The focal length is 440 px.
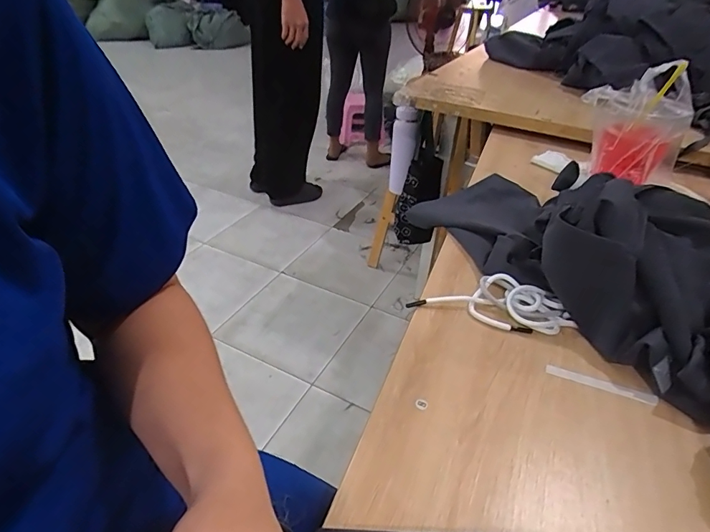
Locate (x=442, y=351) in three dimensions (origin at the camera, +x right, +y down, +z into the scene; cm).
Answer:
(8.9, 8.7, 45.2)

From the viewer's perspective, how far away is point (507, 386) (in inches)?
16.68

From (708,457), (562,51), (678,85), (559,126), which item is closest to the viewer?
(708,457)

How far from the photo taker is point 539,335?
0.477 meters

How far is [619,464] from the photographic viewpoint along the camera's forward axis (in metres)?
0.366

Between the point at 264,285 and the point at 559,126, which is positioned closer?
the point at 559,126

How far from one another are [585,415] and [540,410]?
0.132 ft

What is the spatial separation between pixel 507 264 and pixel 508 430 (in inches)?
8.04

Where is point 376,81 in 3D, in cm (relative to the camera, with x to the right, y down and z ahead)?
(12.1, -102.4, 246.2)

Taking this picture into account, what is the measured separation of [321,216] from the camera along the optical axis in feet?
7.016

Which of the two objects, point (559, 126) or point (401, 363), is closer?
point (401, 363)

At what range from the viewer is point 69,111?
21.2cm

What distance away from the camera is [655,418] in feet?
1.321

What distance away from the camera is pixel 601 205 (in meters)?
0.467

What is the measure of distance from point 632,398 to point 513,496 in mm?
168

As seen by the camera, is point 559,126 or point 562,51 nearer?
point 559,126

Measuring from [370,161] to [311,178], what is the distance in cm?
44.9

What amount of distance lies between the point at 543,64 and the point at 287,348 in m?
1.169

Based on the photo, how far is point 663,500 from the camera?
0.344m

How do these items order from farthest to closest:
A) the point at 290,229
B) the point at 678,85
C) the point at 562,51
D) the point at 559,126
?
the point at 290,229, the point at 562,51, the point at 559,126, the point at 678,85

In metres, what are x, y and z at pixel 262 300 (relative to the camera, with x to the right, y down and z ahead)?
(-0.341, 0.126, 1.642)

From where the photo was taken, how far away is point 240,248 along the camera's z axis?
198.2cm

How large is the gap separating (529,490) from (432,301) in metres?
0.217
